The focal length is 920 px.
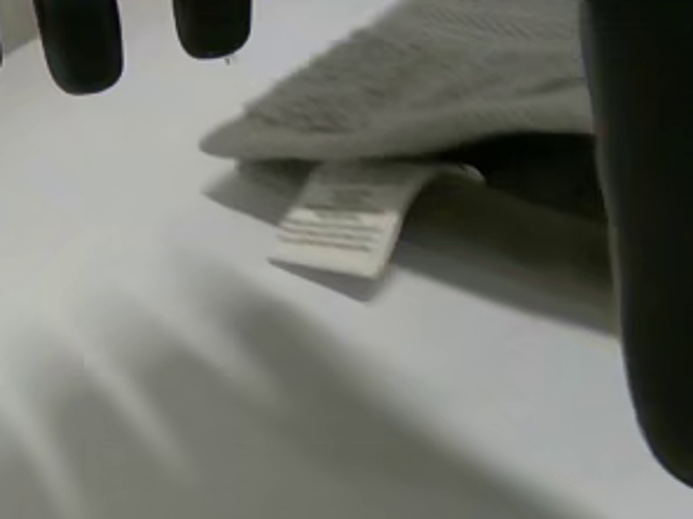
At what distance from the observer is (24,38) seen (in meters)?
0.64

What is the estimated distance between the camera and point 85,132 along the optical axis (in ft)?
1.49

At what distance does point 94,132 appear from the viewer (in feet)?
1.47

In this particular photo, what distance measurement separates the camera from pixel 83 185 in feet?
1.32

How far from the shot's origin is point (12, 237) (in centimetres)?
38.5

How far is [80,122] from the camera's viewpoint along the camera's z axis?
1.533 feet
